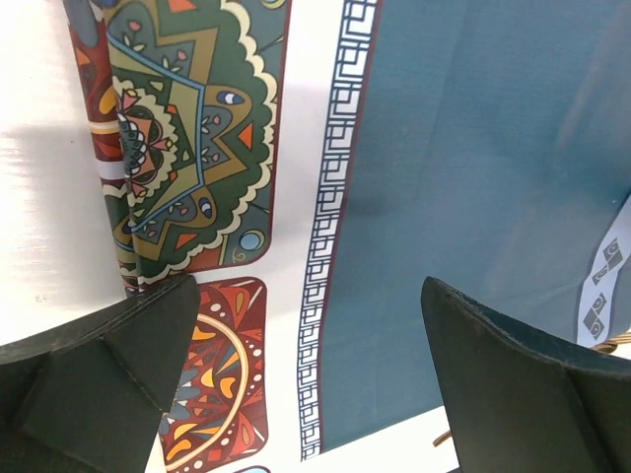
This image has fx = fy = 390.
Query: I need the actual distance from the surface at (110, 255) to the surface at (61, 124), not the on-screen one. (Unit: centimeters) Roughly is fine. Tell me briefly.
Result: 5 centimeters or so.
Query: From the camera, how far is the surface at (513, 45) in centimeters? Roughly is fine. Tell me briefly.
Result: Roughly 15 centimeters.
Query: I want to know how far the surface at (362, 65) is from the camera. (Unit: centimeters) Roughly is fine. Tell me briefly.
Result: That's 13 centimeters.
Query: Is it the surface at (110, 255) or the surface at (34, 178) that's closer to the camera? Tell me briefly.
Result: Pretty sure it's the surface at (34, 178).
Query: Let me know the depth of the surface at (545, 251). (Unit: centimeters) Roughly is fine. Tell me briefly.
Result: 25 centimeters from the camera.
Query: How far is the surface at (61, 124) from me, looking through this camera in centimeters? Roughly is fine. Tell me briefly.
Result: Somewhere near 11 centimeters.
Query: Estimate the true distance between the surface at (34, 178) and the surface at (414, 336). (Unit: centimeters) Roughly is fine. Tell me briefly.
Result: That's roughly 20 centimeters.
